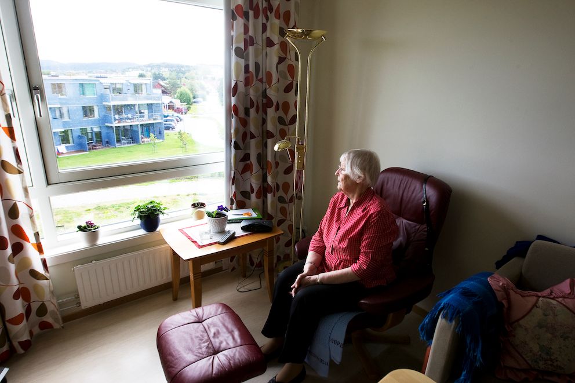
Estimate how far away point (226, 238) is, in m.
2.19
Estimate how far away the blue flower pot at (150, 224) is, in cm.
242.4
